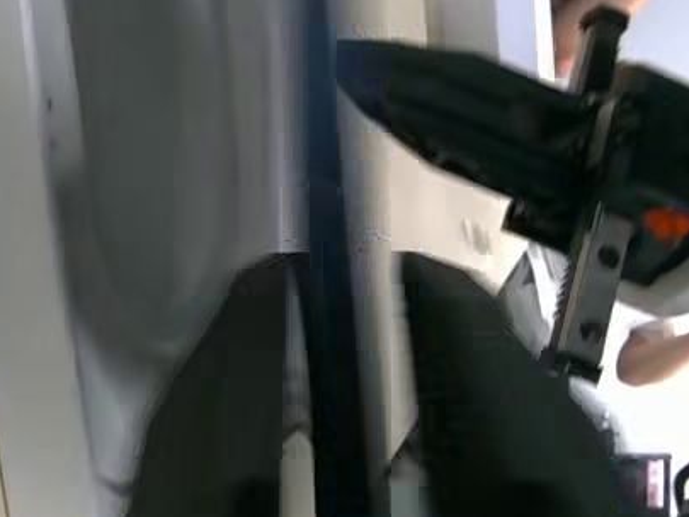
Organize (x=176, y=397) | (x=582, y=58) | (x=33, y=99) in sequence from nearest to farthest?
1. (x=176, y=397)
2. (x=33, y=99)
3. (x=582, y=58)

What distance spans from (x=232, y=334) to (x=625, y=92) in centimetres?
15.3

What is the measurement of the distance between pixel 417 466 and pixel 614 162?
0.14 metres

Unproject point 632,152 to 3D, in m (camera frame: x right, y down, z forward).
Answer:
(0.076, -0.028, 0.183)

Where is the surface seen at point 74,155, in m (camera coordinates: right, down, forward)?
(-0.043, -0.017, 0.104)

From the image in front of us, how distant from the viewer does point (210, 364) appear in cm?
6.9

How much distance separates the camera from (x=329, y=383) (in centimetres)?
7.9

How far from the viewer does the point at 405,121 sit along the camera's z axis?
0.17 m

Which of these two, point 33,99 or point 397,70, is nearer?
point 33,99

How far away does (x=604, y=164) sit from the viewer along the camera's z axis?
18.5 centimetres

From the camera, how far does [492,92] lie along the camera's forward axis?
17.9 centimetres

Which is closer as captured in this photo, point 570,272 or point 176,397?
point 176,397

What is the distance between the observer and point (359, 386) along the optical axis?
3.11 inches

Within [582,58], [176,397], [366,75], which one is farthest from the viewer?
[582,58]

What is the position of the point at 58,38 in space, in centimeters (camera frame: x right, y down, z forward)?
(-4.3, -3.3, 9.5)

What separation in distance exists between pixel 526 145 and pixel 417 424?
13.4 cm

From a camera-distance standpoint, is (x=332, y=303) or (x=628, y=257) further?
(x=628, y=257)

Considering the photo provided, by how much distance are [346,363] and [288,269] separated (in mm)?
14

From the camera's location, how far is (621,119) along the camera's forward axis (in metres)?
0.18

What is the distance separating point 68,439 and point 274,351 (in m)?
0.06

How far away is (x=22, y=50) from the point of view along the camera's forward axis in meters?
0.09

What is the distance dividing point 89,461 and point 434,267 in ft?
0.21

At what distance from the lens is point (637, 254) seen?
19.8 centimetres
